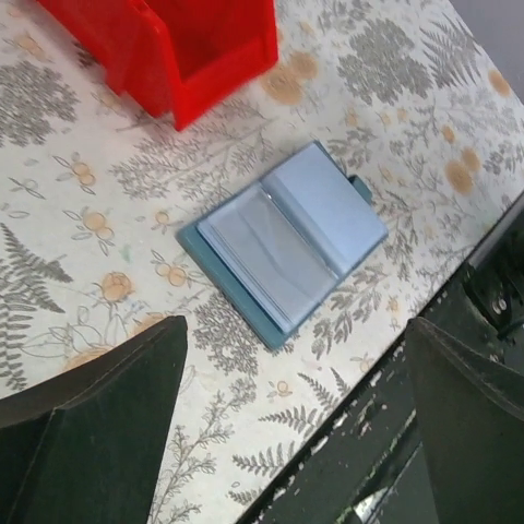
Q1. To pick up the blue cover at pixel (316, 210), how wide is it across?
A: 217 millimeters
B: 146 millimeters
C: 98 millimeters
D: 66 millimeters
A1. C

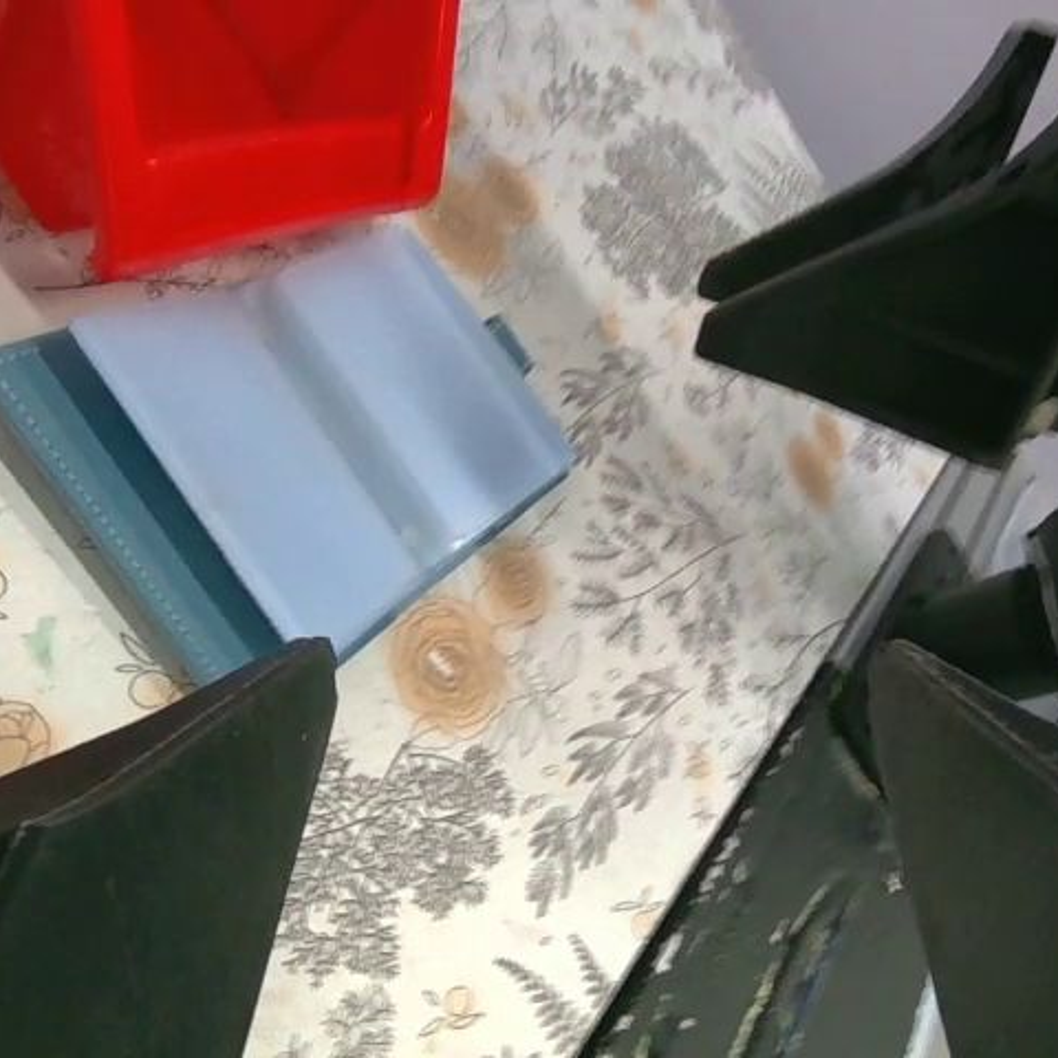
Q2. To pick up the blue card holder at pixel (292, 439), how wide is it across?
A: 11 millimeters
B: 48 millimeters
C: 100 millimeters
D: 23 millimeters
A2. C

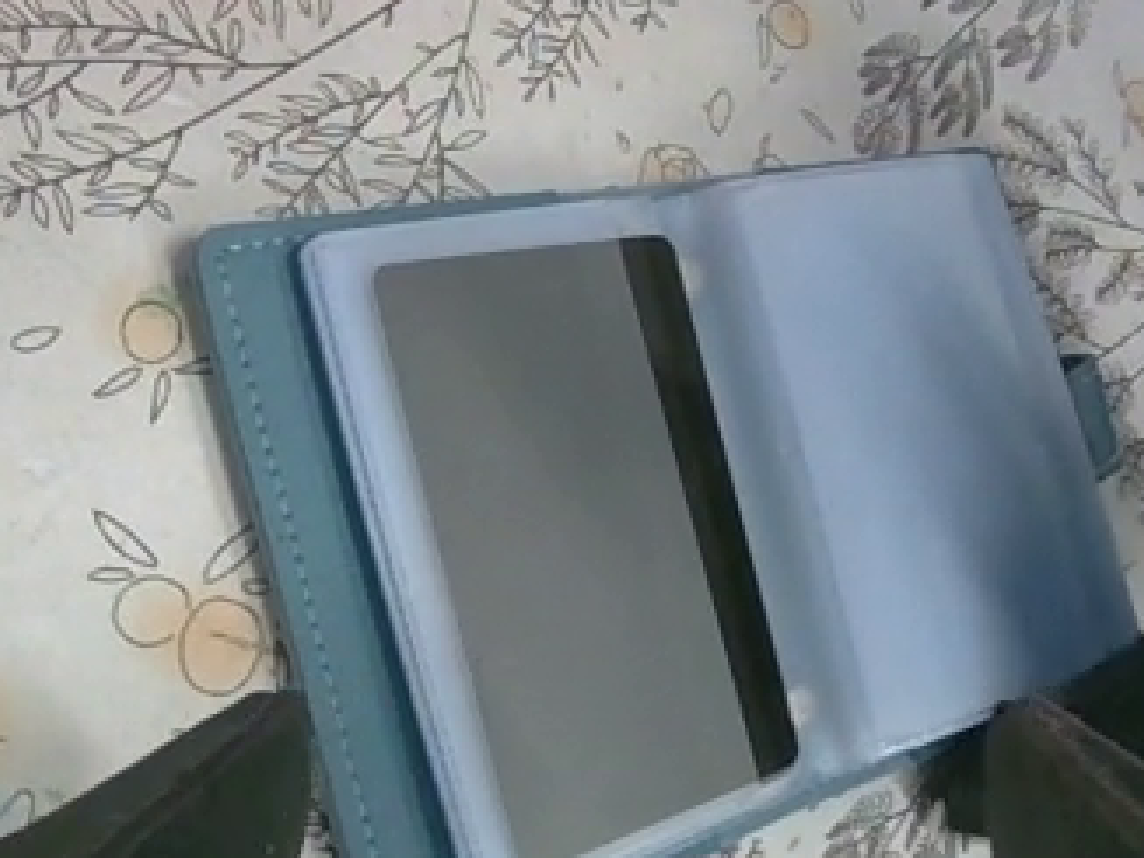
Q3. To pick up the card holder, how wide is it across?
A: 168 millimeters
B: 98 millimeters
C: 57 millimeters
A3. B

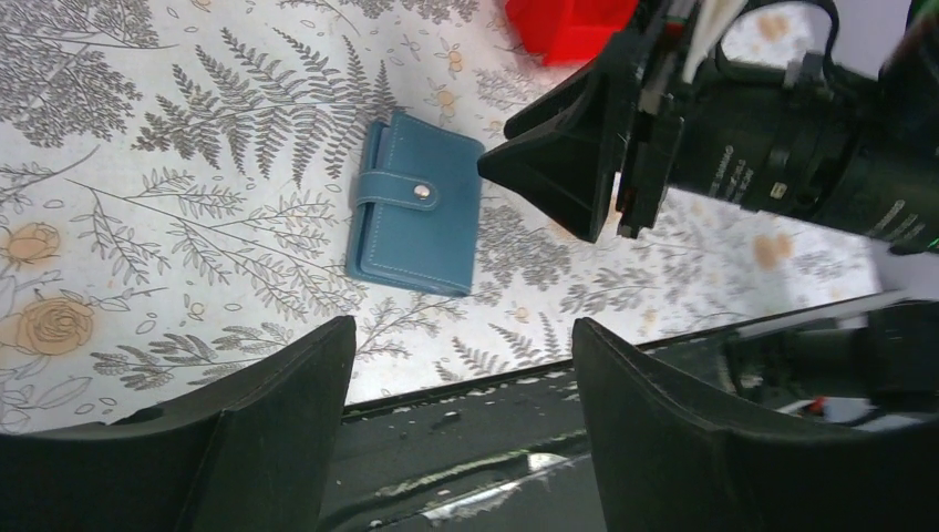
Q4. To pick up the blue wallet, how wide is it across?
A: 78 millimeters
B: 14 millimeters
C: 25 millimeters
D: 44 millimeters
A4. A

